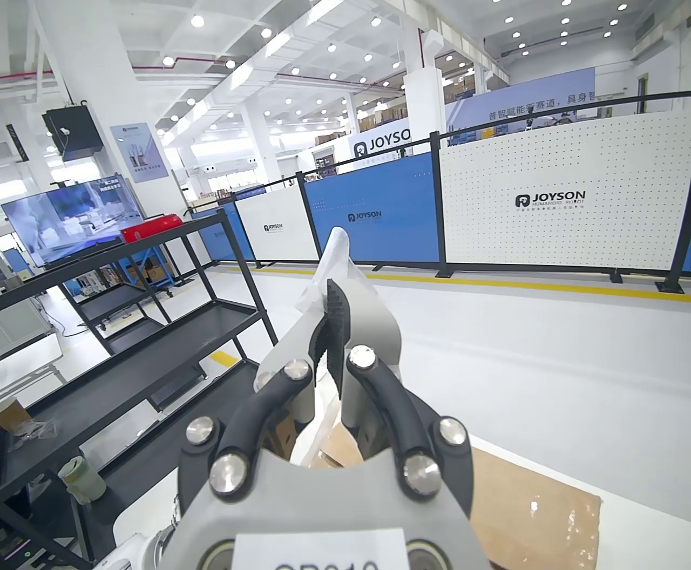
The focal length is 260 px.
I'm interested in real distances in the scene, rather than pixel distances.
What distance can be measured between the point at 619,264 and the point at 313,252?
8.573ft

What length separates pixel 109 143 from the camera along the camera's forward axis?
2927 mm

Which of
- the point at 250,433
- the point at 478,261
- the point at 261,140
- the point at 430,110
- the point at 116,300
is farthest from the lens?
the point at 261,140

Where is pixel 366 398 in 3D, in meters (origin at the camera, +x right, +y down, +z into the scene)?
(0.010, 0.034, 0.081)

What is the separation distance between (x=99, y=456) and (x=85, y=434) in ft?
4.053

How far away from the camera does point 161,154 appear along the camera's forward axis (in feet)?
11.159

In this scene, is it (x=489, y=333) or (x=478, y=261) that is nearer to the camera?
(x=489, y=333)

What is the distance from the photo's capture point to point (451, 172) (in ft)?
6.471

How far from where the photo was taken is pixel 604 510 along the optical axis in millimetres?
337

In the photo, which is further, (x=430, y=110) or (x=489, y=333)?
(x=430, y=110)

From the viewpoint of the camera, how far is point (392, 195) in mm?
2265

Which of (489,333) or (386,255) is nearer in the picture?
(489,333)

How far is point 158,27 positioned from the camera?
3.418m

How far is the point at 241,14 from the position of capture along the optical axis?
3452 millimetres

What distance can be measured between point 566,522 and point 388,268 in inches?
103.33

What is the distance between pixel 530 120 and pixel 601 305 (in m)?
1.335

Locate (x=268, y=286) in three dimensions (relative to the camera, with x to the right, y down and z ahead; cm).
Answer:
(-79.0, -0.8, 310.0)

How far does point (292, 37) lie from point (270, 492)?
17.722 ft

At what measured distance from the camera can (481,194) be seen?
1925 mm

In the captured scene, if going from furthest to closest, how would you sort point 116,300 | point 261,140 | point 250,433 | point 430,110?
1. point 261,140
2. point 430,110
3. point 116,300
4. point 250,433

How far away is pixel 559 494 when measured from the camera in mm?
260

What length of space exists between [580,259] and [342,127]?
618.2 cm

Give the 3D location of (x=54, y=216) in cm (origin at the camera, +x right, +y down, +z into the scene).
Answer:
(-276.2, -73.1, 243.3)
